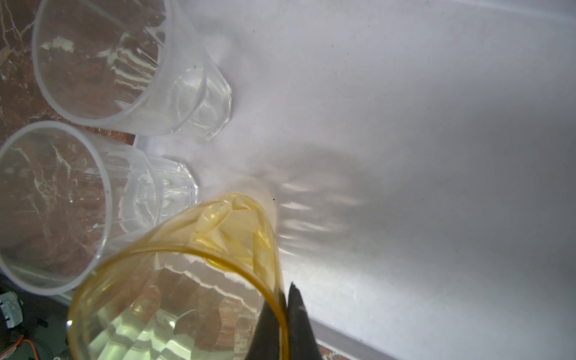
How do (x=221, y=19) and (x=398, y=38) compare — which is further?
(x=221, y=19)

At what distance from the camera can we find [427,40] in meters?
0.15

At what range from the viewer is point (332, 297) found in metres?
0.16

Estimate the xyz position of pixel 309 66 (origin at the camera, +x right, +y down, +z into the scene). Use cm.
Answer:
(2.4, -8.8, 16.6)

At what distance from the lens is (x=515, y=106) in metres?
0.14

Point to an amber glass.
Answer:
(193, 274)

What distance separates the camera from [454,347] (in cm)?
14.6

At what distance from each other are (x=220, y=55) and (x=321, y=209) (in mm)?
153

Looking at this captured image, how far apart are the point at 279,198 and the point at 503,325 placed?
0.18 metres

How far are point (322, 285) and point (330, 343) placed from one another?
3.8 centimetres

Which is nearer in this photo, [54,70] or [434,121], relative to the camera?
[54,70]

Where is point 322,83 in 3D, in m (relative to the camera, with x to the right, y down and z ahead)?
(0.034, -0.074, 0.164)

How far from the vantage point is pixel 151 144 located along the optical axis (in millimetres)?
193

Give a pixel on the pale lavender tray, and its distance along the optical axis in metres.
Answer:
(405, 124), 0.153 metres

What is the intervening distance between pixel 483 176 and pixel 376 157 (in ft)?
0.24

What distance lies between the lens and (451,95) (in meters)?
0.15

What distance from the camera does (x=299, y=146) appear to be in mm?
167

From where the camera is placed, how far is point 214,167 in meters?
0.18

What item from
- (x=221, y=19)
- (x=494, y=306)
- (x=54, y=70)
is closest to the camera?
(x=54, y=70)
